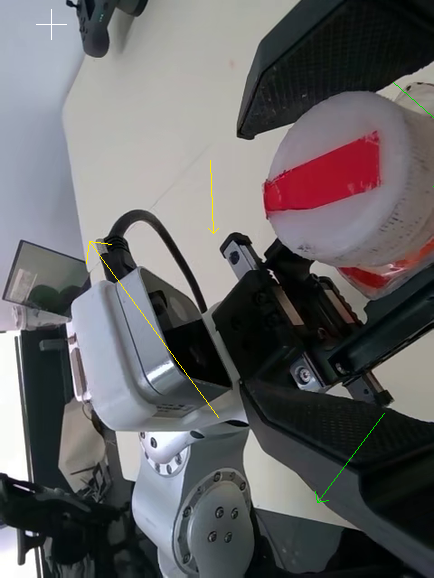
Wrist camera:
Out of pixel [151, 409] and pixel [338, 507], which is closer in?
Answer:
Pixel [338, 507]
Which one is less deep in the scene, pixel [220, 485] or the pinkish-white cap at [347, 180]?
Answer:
The pinkish-white cap at [347, 180]
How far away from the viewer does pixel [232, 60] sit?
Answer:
37.0 centimetres
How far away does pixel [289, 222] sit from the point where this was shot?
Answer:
8.8 centimetres
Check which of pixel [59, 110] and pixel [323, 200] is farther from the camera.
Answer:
Pixel [59, 110]
